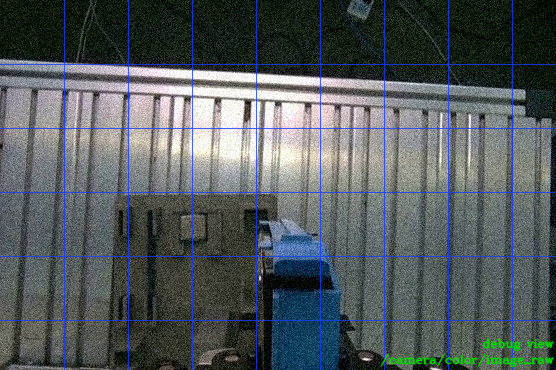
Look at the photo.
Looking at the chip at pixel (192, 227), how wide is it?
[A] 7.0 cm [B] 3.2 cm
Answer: [B] 3.2 cm
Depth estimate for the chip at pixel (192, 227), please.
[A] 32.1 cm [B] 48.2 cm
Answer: [B] 48.2 cm
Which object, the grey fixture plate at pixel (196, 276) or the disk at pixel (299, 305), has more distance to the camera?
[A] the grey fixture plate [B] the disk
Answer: [A] the grey fixture plate
